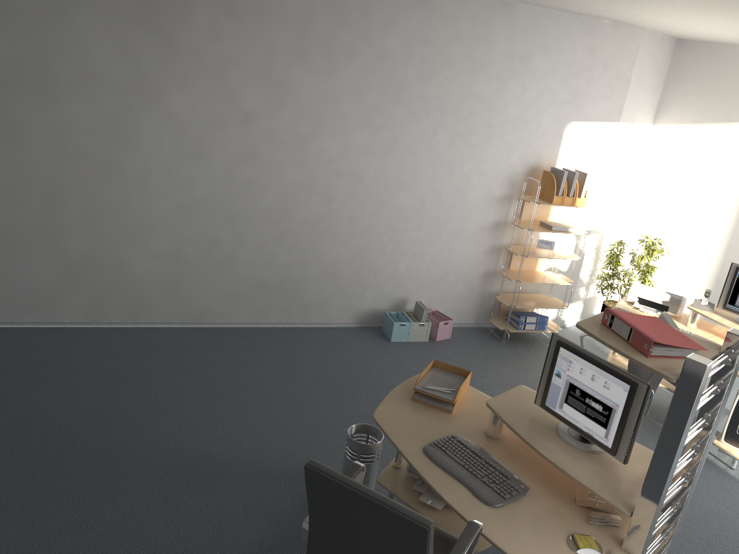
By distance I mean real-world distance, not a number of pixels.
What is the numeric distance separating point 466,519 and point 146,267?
362cm

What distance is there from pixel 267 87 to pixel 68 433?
2.87 metres

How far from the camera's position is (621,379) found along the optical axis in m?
2.66

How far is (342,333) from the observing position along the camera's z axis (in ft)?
19.0

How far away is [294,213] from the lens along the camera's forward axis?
543 centimetres

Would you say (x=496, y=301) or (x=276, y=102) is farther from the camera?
(x=496, y=301)

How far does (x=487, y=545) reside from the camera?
3.06 metres

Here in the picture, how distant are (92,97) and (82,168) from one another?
534 mm

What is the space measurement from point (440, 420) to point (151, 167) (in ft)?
10.2

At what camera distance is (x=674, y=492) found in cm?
266

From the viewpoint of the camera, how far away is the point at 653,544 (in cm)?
273

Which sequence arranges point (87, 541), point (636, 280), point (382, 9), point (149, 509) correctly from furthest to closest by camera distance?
point (636, 280) → point (382, 9) → point (149, 509) → point (87, 541)

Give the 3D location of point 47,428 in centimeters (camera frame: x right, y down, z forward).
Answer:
(-195, 92, 388)

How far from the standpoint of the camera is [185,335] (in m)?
5.32

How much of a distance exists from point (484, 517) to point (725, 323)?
3.22 metres

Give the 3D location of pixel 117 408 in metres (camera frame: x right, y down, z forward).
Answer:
(-1.65, 0.86, 4.18)

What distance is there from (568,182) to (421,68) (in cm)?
171

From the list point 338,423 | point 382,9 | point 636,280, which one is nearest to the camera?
point 338,423

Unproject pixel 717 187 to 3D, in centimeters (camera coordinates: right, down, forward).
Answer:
(344, -89, 632)

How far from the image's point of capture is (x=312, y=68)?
5.06 m

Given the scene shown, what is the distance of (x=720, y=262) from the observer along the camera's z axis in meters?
6.40

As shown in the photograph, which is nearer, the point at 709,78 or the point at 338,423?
the point at 338,423

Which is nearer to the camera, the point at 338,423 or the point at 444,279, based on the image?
the point at 338,423
